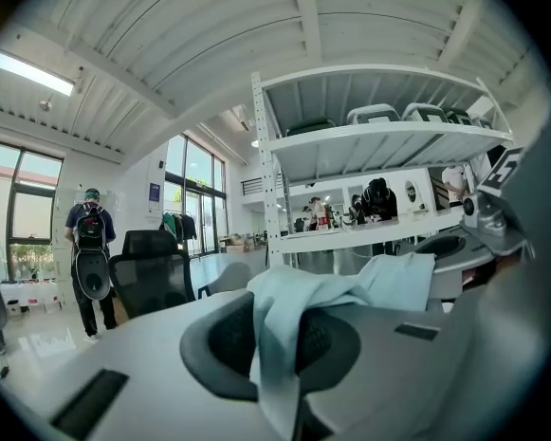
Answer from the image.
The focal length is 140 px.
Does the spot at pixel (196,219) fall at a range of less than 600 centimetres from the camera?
Yes
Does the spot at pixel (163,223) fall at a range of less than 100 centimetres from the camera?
No
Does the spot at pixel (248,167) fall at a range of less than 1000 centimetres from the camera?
Yes
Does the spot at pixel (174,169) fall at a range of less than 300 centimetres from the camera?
No
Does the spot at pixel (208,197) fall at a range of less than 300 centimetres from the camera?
No
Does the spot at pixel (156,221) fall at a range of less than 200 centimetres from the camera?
No
